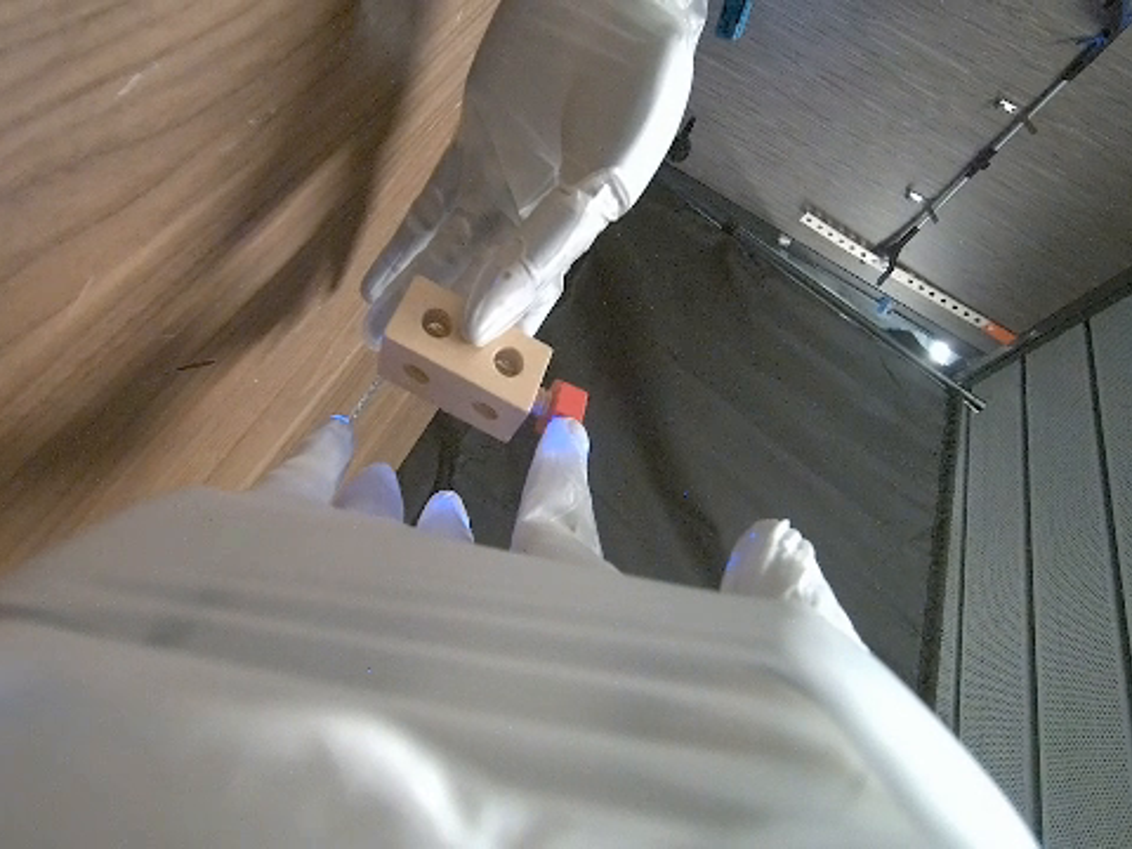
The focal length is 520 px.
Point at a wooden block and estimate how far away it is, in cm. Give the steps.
Pixel: (468, 362)
Opposite edges: (389, 321), (535, 398)
Span in the image = sqrt((535 - 389)**2 + (398 - 321)**2) = 165 px
Actual span ~ 6.2 cm
Distance = focal length * actual span / span in the image = 520 * 6.2 / 165 = 19.5 cm
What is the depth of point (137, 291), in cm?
18.3
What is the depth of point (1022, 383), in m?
1.820
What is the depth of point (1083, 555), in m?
1.385
